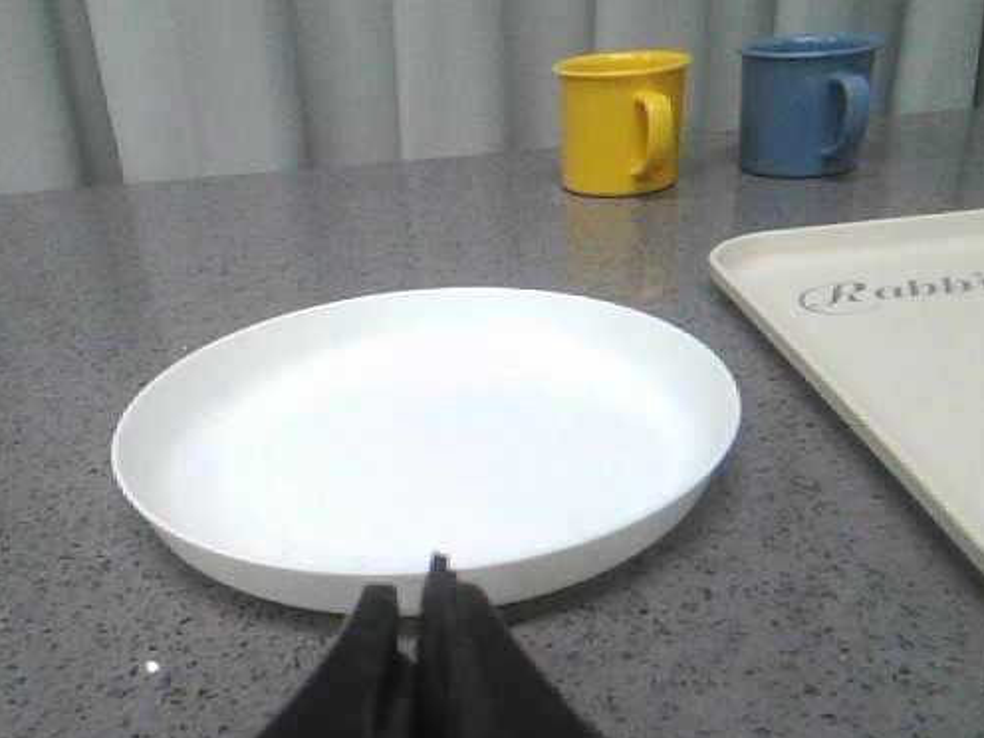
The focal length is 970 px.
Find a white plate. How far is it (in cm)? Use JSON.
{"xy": [425, 439], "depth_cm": 31.2}
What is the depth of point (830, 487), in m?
0.269
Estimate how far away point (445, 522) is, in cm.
26.7
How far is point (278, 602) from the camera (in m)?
0.241
